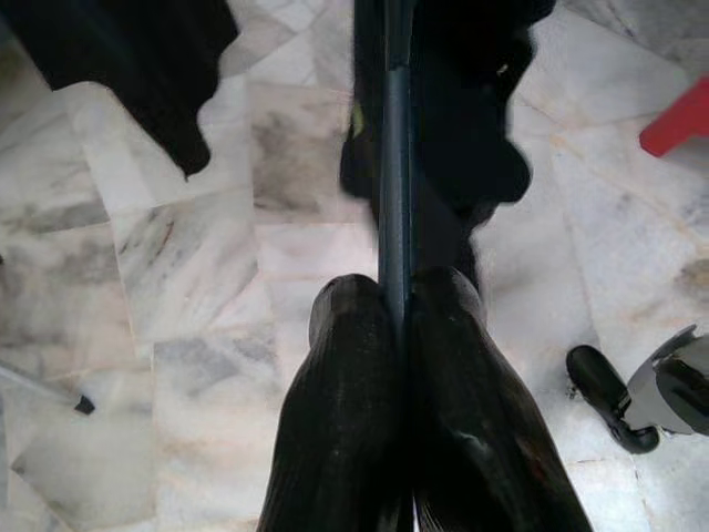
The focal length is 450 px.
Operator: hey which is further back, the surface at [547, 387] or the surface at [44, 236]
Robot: surface at [44, 236]
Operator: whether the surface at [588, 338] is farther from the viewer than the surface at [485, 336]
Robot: Yes
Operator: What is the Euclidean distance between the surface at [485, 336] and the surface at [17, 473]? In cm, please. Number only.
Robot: 113
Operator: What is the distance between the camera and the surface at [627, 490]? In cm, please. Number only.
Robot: 69
